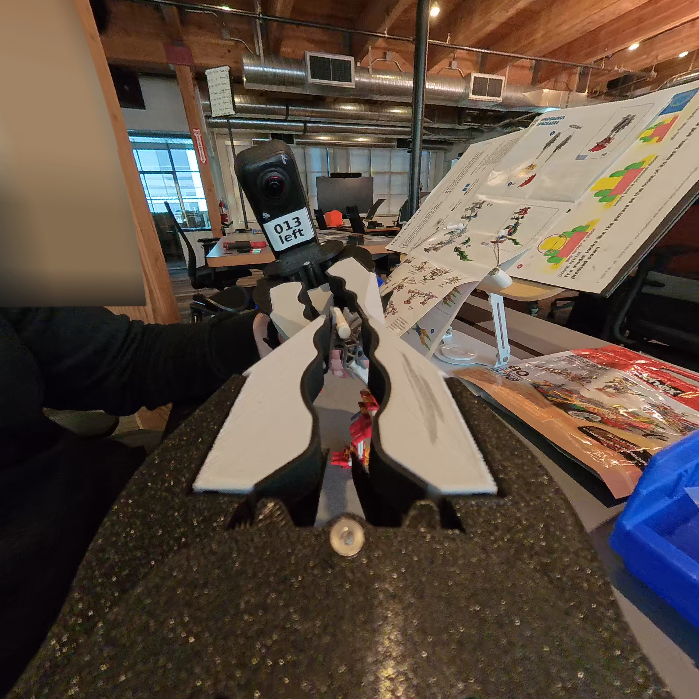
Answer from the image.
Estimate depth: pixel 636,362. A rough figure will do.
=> 50cm
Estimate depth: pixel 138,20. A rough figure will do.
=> 374cm
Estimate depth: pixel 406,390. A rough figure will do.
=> 9cm
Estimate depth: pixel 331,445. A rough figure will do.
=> 35cm
